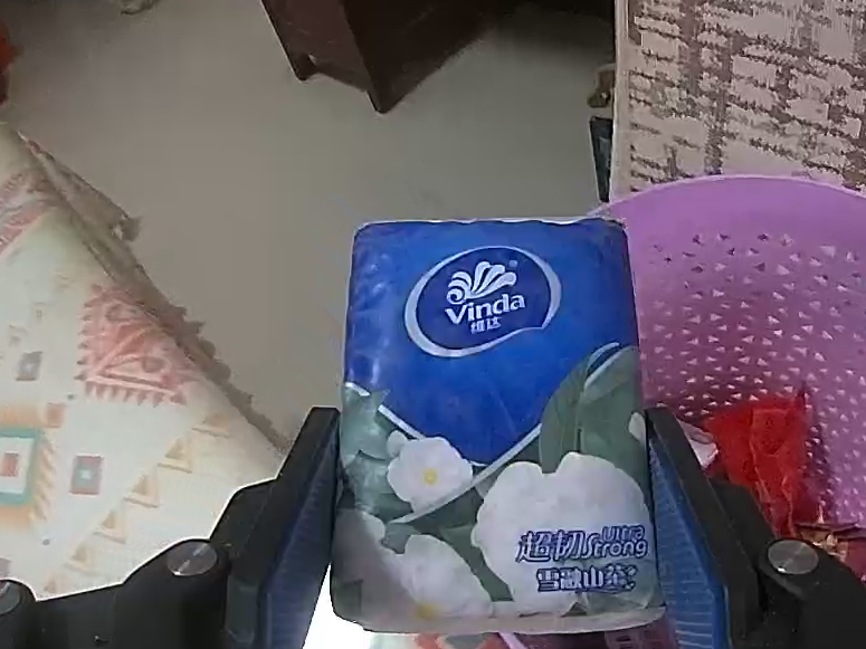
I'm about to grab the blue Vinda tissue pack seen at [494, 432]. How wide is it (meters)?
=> ~0.049 m
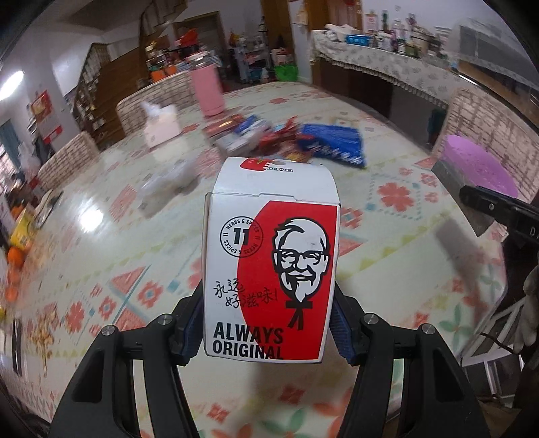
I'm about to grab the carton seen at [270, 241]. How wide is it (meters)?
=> ~0.055 m
